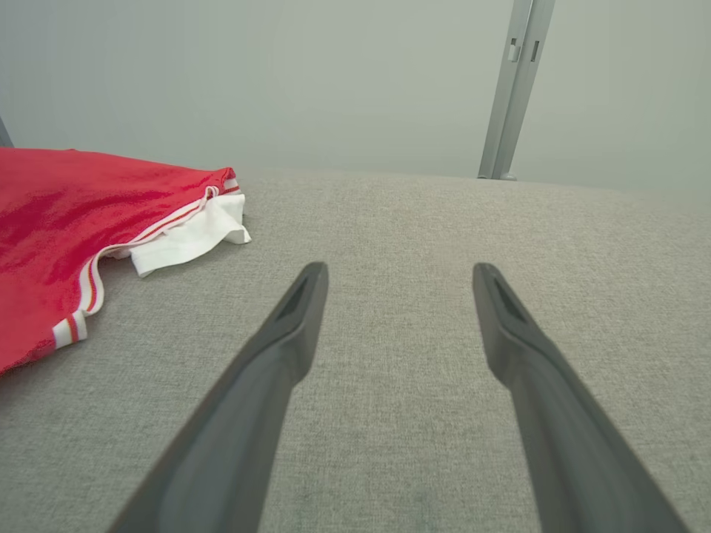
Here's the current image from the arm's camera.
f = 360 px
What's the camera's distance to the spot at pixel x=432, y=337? Roughly 0.213m.
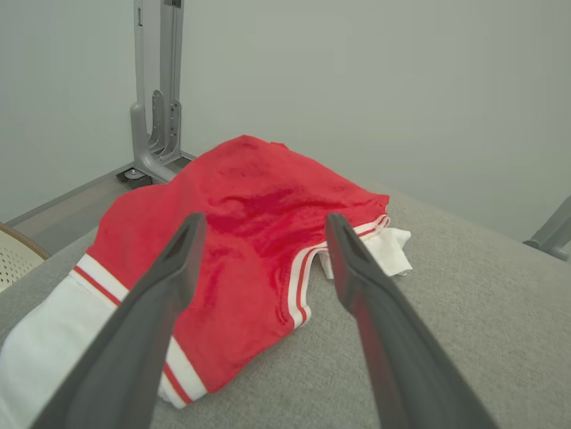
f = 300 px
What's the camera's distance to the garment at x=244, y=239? Roughly 0.238m.
